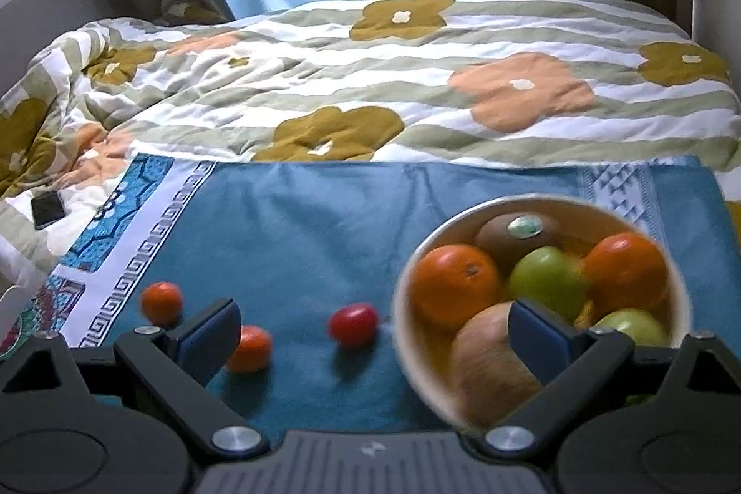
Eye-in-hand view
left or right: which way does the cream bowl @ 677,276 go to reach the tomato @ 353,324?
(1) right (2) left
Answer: (2) left
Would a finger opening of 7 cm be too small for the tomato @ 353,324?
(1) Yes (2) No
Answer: (2) No
